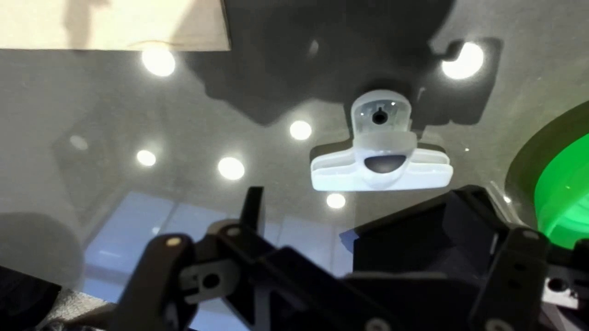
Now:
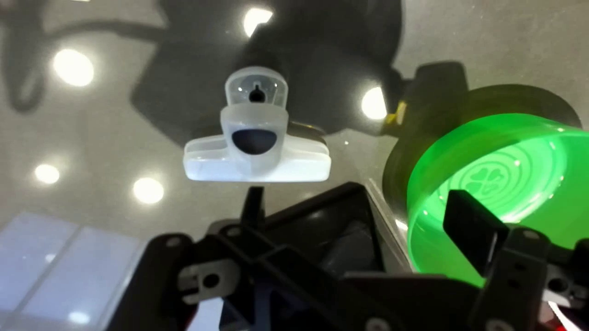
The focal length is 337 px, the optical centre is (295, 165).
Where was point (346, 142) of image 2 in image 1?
[466, 149]
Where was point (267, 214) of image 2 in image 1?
[383, 216]
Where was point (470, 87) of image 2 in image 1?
out of view
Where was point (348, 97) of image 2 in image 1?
[471, 108]
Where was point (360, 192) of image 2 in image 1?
[482, 196]
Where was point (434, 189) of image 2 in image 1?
[575, 201]
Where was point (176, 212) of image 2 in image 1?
[299, 215]
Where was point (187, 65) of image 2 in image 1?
[312, 93]
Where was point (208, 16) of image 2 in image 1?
[333, 50]
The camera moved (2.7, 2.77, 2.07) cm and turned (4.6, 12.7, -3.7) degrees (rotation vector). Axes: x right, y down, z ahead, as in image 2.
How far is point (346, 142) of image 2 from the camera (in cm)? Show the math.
In image 1: (466, 149)
Lens distortion: small
Without the rotation = (466, 149) rotated by (-4.6, -12.7, 3.7) degrees = (380, 184)
Shift in y = 184 - 142 = 42 px
Pixels from centre = 184 - 165 = 19 px
Depth = (focal length × move down - pixels from centre × move ahead) / shift = (337 × 2.77 - 19 × 2.07) / 42 = (933.49 - 39.33) / 42 = 894.16 / 42 = 21.3 cm
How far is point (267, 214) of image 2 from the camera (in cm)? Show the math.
In image 1: (383, 216)
Lens distortion: small
Without the rotation = (383, 216) rotated by (-4.6, -12.7, 3.7) degrees = (303, 245)
Shift in x = 303 - 267 = 36 px
Pixels from centre = 303 - 295 = 8 px
Depth = (focal length × move right - pixels from centre × move ahead) / shift = (337 × 2.7 - 8 × 2.07) / 36 = (909.9 - 16.56) / 36 = 893.34 / 36 = 24.8 cm
